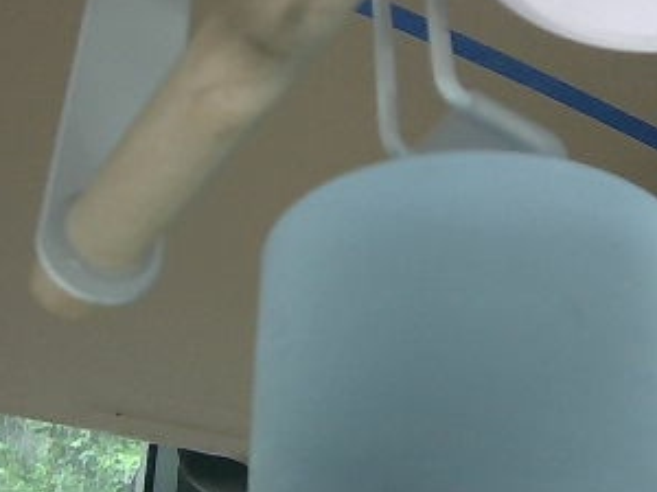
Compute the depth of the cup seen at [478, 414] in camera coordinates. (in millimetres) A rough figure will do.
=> around 109 mm
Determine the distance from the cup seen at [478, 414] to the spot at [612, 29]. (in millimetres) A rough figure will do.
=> around 66 mm
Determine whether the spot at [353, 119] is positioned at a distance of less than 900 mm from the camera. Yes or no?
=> yes
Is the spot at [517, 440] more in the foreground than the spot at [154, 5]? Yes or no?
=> yes
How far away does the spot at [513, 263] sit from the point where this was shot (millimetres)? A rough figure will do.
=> around 113 mm
